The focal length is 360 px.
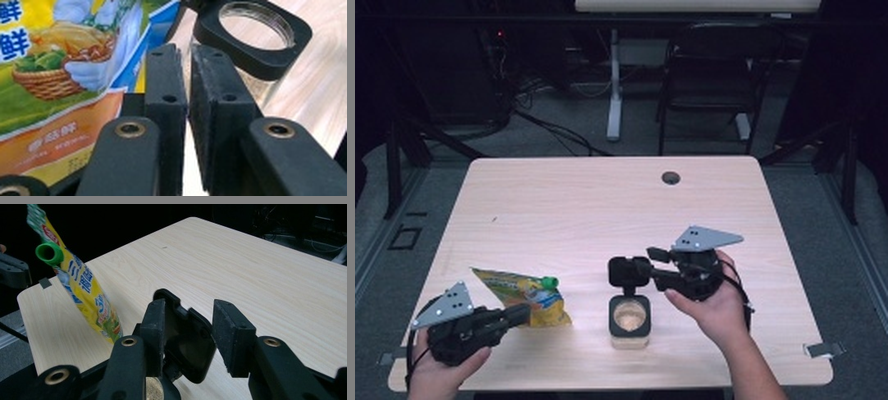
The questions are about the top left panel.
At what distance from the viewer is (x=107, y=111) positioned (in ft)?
0.429

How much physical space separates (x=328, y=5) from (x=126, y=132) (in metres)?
0.472

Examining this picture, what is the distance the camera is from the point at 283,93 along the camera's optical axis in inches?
13.50

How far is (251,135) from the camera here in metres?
0.076

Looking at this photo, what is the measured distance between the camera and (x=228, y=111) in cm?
8.3

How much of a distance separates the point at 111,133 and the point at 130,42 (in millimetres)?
68

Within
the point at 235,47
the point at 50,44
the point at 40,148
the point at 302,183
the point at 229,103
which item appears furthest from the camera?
the point at 235,47

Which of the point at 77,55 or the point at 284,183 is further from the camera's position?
the point at 77,55

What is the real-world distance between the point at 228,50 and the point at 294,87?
0.136 m

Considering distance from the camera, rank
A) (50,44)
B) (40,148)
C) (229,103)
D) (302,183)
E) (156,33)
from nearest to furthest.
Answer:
(302,183)
(229,103)
(50,44)
(40,148)
(156,33)

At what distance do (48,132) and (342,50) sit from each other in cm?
37.7

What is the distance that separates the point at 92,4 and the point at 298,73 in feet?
0.995

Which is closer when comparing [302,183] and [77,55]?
[302,183]

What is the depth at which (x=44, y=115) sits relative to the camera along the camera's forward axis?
11.5cm

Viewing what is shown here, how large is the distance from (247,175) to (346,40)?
401 millimetres

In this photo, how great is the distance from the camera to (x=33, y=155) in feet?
0.416

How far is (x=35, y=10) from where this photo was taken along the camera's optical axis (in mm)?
97

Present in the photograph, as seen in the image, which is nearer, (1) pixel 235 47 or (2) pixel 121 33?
(2) pixel 121 33

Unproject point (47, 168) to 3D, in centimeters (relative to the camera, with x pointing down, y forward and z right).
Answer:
(2.6, 13.3, -4.7)

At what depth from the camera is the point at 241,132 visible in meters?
0.083

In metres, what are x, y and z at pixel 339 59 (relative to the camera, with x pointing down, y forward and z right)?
(-0.043, 0.399, 0.181)

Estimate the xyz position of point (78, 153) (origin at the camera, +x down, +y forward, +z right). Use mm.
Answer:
(22, 143, -37)

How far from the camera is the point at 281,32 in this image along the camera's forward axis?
274 millimetres
